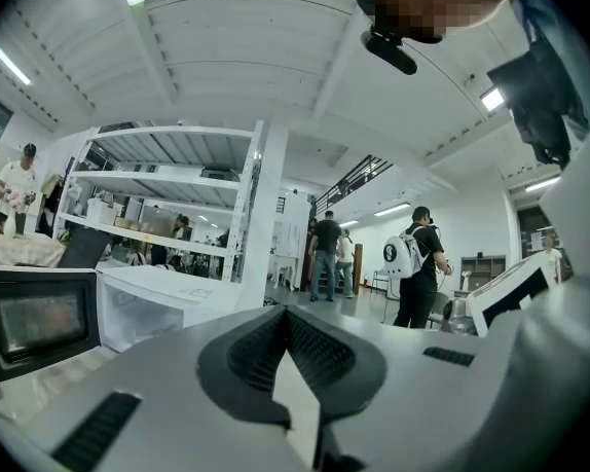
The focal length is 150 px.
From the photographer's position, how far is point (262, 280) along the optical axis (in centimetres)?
129.9

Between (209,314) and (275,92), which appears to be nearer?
(209,314)

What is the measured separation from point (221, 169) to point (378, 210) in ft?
14.377

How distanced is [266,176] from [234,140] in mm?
448

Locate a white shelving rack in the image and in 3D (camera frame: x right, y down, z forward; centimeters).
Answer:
[161, 189], at (-115.2, -39.9, 104.7)

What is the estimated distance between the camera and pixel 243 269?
1254 millimetres

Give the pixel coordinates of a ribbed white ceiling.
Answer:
[264, 62]

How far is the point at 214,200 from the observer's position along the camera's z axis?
124.2 cm

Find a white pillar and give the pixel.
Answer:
(271, 206)

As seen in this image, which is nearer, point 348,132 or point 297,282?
point 348,132

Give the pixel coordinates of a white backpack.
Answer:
(399,257)

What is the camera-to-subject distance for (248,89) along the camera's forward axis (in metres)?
1.355

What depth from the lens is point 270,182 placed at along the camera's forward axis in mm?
1389

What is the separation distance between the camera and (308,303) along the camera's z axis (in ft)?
8.096

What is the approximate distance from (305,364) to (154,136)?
168.5cm

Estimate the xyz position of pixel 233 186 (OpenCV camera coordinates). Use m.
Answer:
(-0.371, -0.302, 0.876)

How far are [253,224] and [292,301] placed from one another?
1697 mm

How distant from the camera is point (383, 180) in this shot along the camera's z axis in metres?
3.096

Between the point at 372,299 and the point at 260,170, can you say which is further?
the point at 372,299

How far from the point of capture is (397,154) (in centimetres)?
192.2

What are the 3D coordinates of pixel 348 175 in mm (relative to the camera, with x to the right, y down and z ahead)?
(1784, -1973, 4764)
